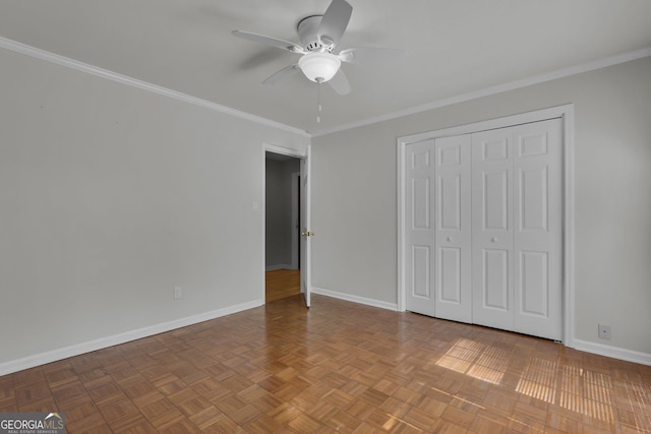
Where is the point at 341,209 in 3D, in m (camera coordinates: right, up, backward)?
(0.22, 0.10, -4.42)

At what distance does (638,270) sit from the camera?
2479 millimetres

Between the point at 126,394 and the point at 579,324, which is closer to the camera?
the point at 126,394

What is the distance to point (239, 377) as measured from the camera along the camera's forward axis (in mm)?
2266

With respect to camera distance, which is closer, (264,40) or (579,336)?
(264,40)

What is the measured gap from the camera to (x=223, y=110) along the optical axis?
3680 millimetres

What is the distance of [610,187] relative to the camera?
2.58 meters

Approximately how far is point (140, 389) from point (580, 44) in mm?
4000

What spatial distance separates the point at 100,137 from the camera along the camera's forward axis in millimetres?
2768

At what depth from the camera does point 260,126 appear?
4113 millimetres

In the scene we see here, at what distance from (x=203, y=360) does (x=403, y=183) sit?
9.18 ft

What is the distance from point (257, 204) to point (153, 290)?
5.05 feet

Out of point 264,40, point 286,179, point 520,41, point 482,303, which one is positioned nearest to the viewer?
point 264,40

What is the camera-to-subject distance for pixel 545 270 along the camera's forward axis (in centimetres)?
291

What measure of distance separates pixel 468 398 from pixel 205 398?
1673mm

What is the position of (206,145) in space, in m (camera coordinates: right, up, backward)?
(-1.34, 0.80, -3.54)

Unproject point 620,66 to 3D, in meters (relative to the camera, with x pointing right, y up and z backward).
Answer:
(2.39, 1.22, -2.53)

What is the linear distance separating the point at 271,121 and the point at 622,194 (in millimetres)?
3713

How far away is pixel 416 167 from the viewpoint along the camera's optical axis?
12.3 ft

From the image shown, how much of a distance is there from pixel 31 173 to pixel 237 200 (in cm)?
186

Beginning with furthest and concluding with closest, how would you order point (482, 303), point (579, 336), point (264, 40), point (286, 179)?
point (286, 179)
point (482, 303)
point (579, 336)
point (264, 40)

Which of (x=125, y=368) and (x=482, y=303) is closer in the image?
(x=125, y=368)

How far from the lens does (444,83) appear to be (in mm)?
3018
